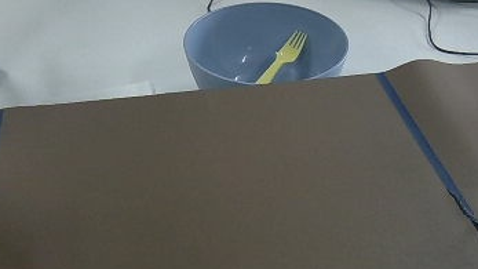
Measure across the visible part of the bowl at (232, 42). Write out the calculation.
Real size: about 19.5 cm
Edges: (185, 50), (345, 35)
Size in the image = sqrt((345 - 185)^2 + (50 - 35)^2) = 161 px
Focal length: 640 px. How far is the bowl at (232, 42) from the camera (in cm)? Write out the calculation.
Depth = focal length * real size / size in the image = 640 * 19.5 / 161 = 77.5 cm
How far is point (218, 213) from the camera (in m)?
0.532
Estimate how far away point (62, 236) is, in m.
0.509
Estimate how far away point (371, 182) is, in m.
0.564
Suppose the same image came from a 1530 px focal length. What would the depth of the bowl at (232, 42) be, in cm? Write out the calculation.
Depth = focal length * real size / size in the image = 1530 * 19.5 / 161 = 185.3 cm
